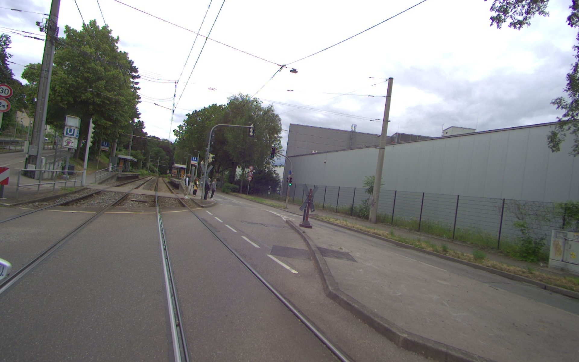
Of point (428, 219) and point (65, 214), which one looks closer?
point (65, 214)

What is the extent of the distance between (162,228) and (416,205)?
828 inches

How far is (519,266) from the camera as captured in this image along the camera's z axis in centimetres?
1104

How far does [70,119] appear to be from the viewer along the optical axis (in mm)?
22967

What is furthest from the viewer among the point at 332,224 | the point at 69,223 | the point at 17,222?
the point at 332,224

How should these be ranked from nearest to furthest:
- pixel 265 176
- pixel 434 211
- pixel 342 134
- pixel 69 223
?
pixel 69 223, pixel 434 211, pixel 342 134, pixel 265 176

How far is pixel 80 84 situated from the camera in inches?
1087

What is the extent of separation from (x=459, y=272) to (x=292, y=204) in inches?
1106

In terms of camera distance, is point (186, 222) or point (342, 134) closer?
point (186, 222)

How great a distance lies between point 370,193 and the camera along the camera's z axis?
80.8 feet

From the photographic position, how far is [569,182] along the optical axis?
15384 mm

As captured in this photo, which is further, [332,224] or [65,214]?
[332,224]

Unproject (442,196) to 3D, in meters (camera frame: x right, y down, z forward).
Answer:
(11.26, 0.50, 22.06)

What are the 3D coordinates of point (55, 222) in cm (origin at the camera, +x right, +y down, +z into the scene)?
(-567, 77, 717)

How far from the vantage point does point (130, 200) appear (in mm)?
16703

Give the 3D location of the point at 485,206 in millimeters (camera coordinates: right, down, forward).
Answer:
(12530, 1079, 19122)

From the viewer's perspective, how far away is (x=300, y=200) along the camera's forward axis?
3913 cm

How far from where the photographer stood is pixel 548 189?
16.2 m

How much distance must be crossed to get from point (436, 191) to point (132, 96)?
3121 cm

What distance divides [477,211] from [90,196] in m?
23.1

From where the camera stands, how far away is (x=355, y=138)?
49.4 metres

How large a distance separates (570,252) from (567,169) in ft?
19.7

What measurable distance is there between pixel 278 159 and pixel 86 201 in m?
49.1
